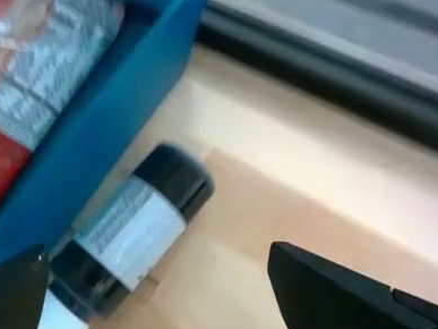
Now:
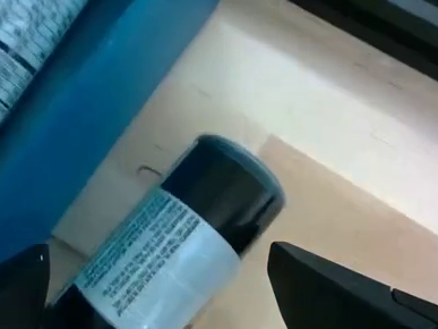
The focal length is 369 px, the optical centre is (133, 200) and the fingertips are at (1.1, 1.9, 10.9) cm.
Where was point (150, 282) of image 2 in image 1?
[121, 231]
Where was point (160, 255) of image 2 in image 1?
[127, 214]
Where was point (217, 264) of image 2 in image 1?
[168, 221]
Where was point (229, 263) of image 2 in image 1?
[175, 222]
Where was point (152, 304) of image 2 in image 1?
[122, 244]
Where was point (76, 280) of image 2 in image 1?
[74, 236]
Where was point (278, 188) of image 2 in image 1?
[210, 178]
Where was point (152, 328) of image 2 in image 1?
[123, 262]
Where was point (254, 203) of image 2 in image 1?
[192, 186]
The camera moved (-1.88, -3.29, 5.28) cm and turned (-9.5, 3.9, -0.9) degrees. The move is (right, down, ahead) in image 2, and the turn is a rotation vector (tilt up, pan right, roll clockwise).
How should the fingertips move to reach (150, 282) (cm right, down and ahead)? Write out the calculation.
Same point in image 1: (121, 231)
Lens distortion: small
With the camera's turn undone = (121, 231) rotated by (9.5, -3.9, 0.9) degrees = (96, 169)
Disparity in y = 169 - 282 = -113 px
Pixels from centre = 169 - 200 = -31 px
Depth = (focal length * move down - pixels from centre * move ahead) / disparity = (369 * (-3.29) - (-31) * 5.28) / (-113) = (-1214.01 - (-163.68)) / (-113) = -1050.33 / (-113) = 9.3 cm
Right of the camera = (x - centre x) * depth / focal length = (150 - 133) * 9.3 / 369 = 0.4 cm
Down from the camera = (y - centre y) * depth / focal length = (282 - 200) * 9.3 / 369 = 2.1 cm
Offset = (right, down, depth) - fingertips = (0.4, 2.1, 9.3) - (1.1, 1.9, 10.9) = (-0.7, 0.2, -1.6) cm
Between the fingers? yes
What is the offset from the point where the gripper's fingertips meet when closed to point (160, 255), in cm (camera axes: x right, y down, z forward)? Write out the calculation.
Same point in image 1: (127, 214)
Lens distortion: small
With the camera's turn undone = (127, 214) rotated by (9.5, -3.9, 0.9) degrees = (102, 152)
Disparity in y = 152 - 255 = -103 px
Pixels from centre = 152 - 200 = -48 px
Depth = (focal length * move down - pixels from centre * move ahead) / disparity = (369 * (-3.29) - (-48) * 5.28) / (-103) = (-1214.01 - (-253.44)) / (-103) = -960.57 / (-103) = 9.3 cm
Right of the camera = (x - centre x) * depth / focal length = (160 - 133) * 9.3 / 369 = 0.7 cm
Down from the camera = (y - centre y) * depth / focal length = (255 - 200) * 9.3 / 369 = 1.4 cm
Offset = (right, down, depth) - fingertips = (0.7, 1.4, 9.3) - (1.1, 1.9, 10.9) = (-0.4, -0.5, -1.6) cm
Between the fingers? yes
